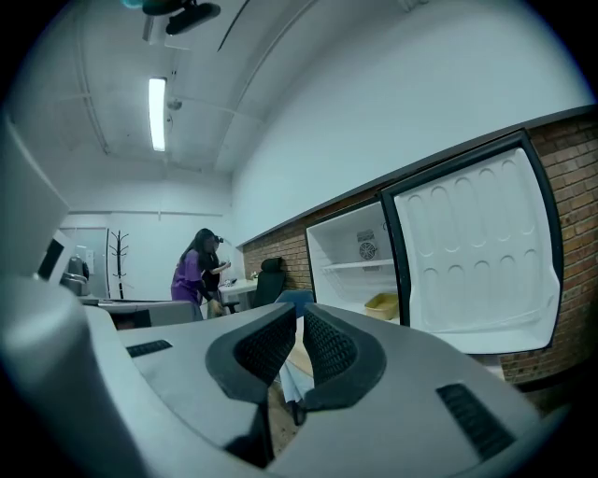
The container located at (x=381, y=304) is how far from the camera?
54.6 cm.

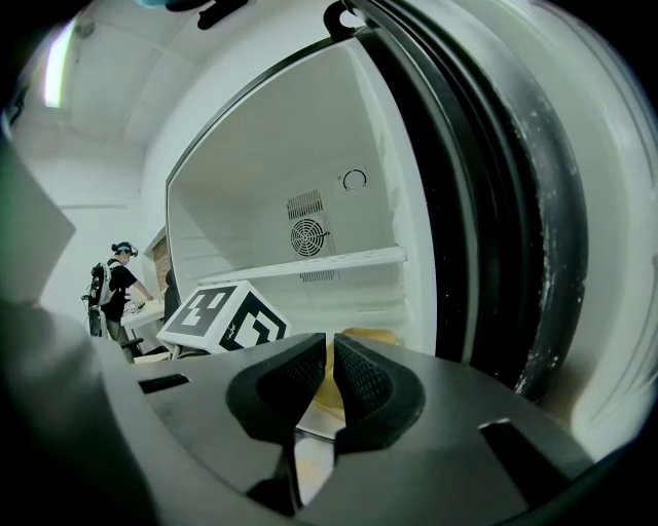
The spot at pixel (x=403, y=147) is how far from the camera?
7.3 cm.

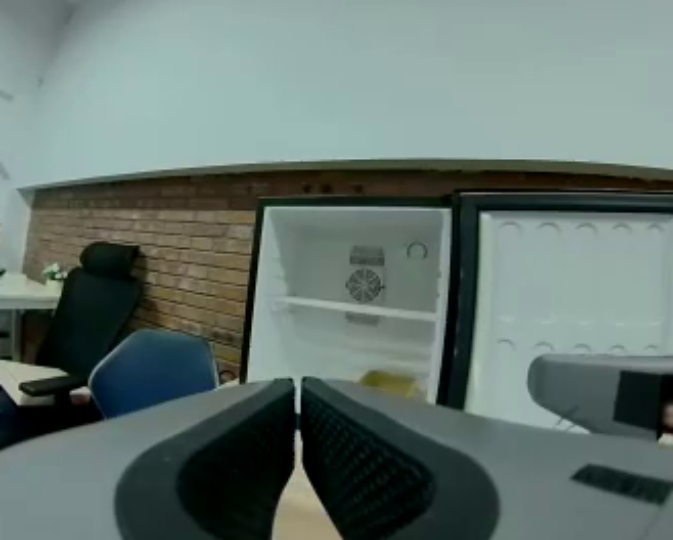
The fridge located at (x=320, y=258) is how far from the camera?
85.1 cm.

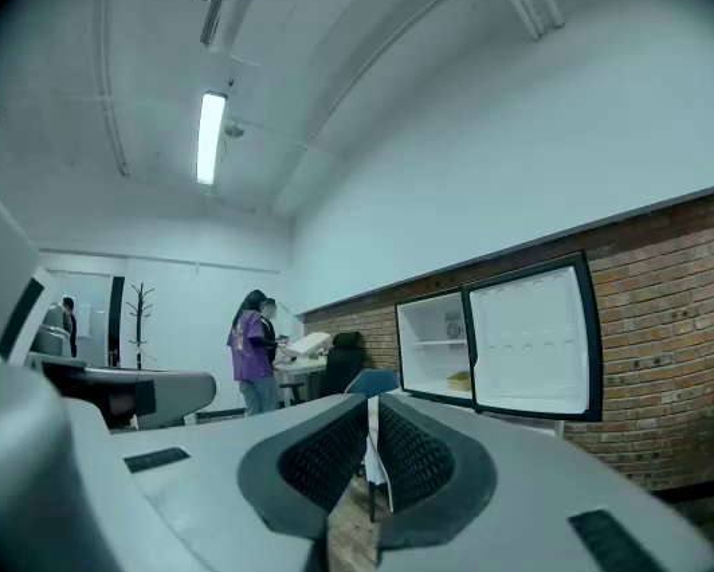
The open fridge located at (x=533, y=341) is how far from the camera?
47.6 cm.

